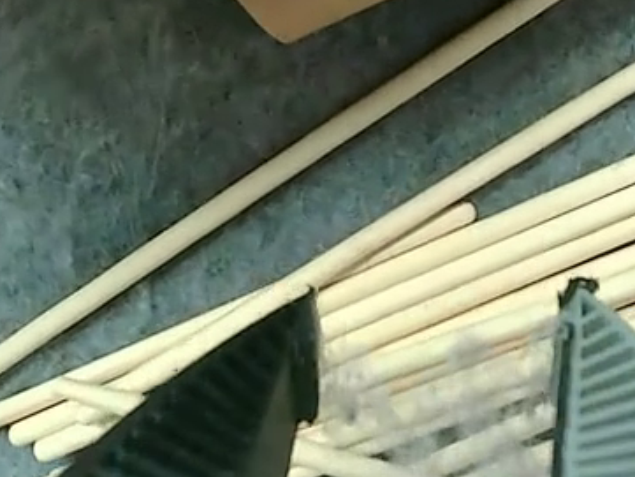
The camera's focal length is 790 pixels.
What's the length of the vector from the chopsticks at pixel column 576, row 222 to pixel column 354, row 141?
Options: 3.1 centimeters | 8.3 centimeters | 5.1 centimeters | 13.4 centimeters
5.1 centimeters
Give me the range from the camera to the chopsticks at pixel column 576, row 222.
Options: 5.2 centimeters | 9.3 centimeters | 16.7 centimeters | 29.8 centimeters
16.7 centimeters
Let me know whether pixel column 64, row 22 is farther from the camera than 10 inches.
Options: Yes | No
No
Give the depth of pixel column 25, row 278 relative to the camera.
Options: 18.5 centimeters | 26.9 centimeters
18.5 centimeters
